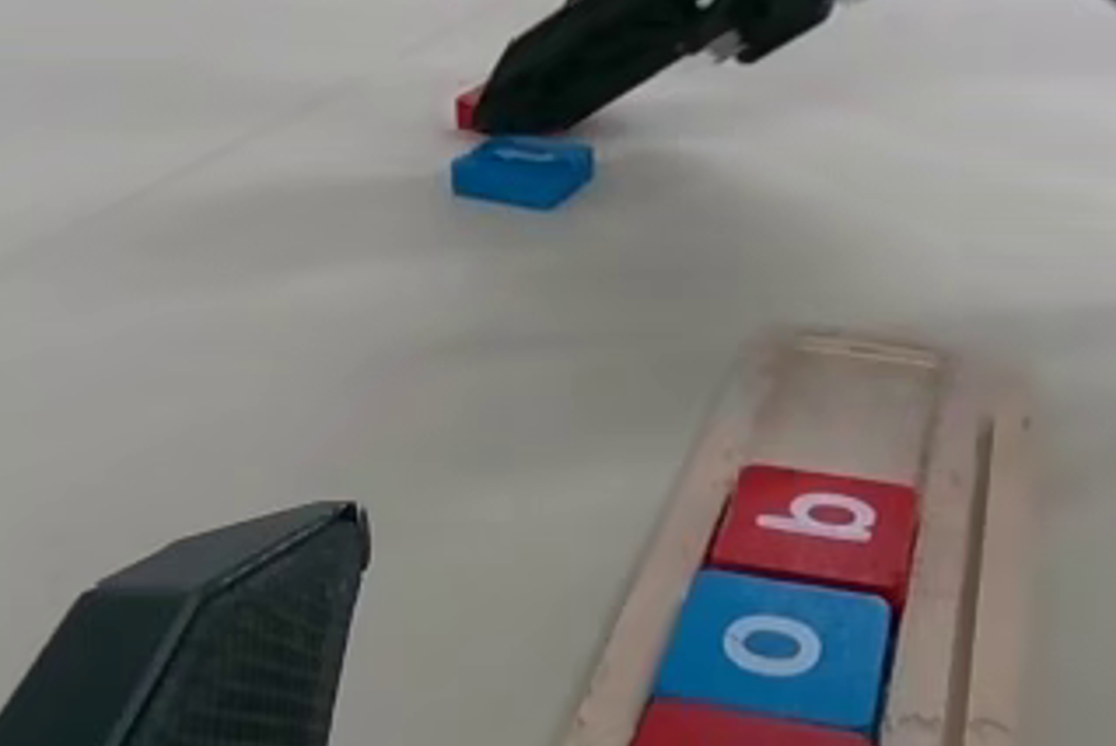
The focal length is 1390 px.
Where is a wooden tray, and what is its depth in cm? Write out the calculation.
Pixel: (946, 674)
Endpoints: (610, 626), (1017, 710)
Span in the image = √((1017 - 610)² + (710 - 626)²) = 416 px
Actual span ≈ 6.9 cm
Distance from the camera = focal length × actual span / span in the image = 1390 × 6.9 / 416 = 23.1 cm
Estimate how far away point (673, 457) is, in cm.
30.1
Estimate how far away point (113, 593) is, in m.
0.073
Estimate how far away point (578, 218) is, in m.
0.410
